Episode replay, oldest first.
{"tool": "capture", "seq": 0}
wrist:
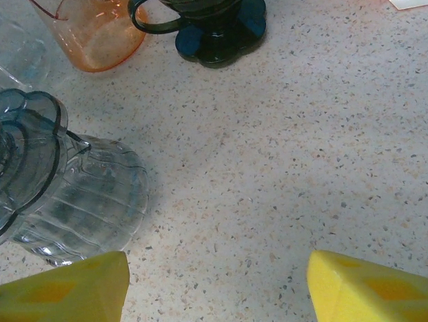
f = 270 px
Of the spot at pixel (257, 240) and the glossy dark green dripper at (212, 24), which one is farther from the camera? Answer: glossy dark green dripper at (212, 24)
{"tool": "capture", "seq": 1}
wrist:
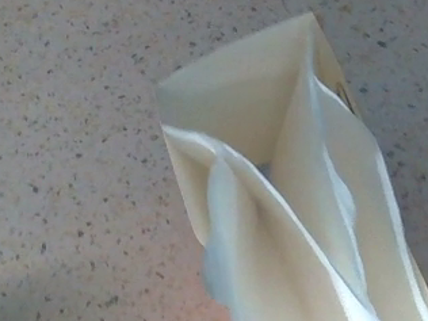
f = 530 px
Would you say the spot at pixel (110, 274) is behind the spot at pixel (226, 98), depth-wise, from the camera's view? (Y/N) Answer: Y
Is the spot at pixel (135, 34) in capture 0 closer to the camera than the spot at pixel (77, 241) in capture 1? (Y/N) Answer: N
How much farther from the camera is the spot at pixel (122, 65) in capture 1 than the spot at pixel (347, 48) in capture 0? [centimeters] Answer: 6.2
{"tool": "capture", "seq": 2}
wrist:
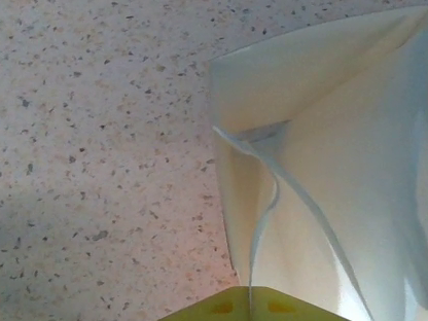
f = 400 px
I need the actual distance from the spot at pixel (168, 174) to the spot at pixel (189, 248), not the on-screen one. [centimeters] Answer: 3.6
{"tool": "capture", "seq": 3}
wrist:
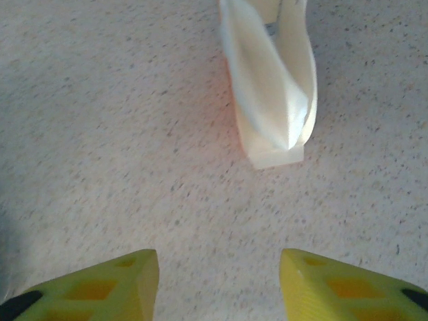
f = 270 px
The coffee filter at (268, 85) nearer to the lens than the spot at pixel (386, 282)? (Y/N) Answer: N
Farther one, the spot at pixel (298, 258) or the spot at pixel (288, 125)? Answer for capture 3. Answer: spot at pixel (288, 125)
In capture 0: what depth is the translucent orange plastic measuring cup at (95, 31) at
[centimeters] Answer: 34.1
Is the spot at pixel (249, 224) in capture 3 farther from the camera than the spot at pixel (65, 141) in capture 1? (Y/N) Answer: N
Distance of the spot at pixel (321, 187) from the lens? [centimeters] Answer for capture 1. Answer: 14.0
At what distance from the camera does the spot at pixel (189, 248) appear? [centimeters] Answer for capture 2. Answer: 18.8
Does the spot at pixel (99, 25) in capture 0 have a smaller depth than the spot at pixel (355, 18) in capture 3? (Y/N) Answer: N
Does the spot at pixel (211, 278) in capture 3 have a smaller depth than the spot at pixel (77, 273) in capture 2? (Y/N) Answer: N
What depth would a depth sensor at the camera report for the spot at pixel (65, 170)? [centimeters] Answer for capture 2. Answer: 19.6
